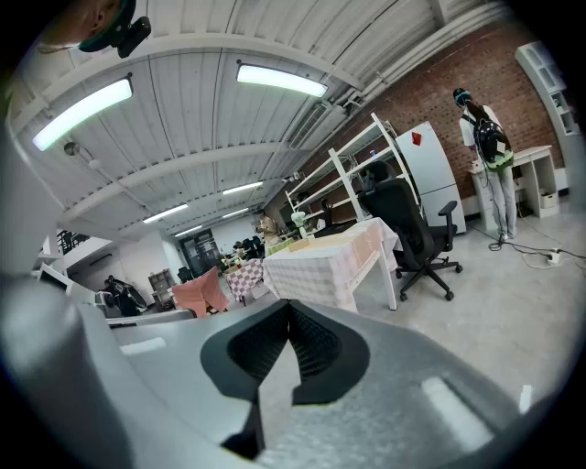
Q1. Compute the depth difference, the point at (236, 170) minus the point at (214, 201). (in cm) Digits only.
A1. -113

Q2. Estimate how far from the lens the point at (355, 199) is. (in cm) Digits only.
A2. 229

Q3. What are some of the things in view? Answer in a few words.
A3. Tables, office chair, white shelves, refrigerator, person, ceiling lights

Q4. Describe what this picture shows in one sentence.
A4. A fisheye view past a gripper's dark jaws shows a large room with cloth-covered tables, an office chair, shelves, a brick wall and a person wearing a backpack.

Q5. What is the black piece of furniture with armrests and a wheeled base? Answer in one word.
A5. Chair

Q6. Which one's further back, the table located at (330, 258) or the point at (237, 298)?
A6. point at (237, 298)

